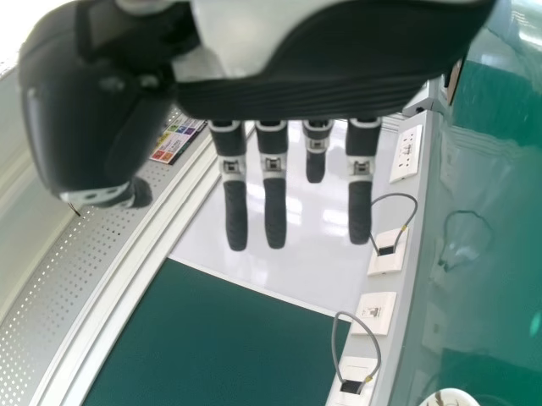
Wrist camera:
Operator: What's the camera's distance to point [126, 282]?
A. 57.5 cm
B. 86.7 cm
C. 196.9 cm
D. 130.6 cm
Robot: A
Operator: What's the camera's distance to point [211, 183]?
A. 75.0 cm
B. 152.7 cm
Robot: A
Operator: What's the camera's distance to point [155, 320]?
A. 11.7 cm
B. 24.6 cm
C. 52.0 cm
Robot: C
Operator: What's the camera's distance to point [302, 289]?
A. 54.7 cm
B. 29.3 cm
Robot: A
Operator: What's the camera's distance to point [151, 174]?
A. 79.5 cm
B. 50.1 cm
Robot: A
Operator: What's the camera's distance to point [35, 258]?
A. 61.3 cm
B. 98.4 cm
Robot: A
